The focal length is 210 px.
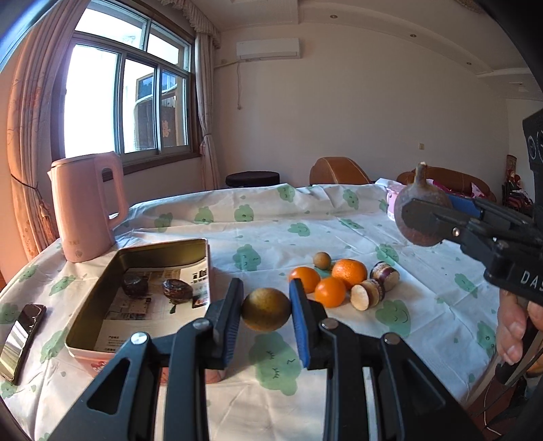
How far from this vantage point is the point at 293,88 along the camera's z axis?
2.09 metres

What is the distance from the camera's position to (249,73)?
2061 mm

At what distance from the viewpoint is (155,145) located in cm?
159.2

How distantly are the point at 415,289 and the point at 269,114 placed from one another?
2.55m

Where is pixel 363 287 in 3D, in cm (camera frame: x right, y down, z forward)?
(10.6, 6.0, 20.2)

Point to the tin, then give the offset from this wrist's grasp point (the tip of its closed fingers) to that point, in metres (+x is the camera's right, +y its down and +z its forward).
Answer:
(154,288), offset (-0.153, 0.043, 0.120)

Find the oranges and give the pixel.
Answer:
(306,279)

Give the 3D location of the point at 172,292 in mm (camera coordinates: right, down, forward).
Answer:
(-106, 70, 214)

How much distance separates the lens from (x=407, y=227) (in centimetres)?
10.8

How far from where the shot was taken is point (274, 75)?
6.682ft

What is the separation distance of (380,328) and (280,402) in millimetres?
129

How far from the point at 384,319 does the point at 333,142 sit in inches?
99.44

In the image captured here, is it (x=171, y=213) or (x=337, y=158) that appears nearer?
(x=171, y=213)

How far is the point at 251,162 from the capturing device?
253.4 cm

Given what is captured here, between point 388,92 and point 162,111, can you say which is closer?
point 162,111

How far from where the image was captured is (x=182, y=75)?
1.68m

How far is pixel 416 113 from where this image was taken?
1897 millimetres

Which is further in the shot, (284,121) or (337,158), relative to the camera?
(284,121)

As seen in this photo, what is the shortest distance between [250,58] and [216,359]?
292.0cm
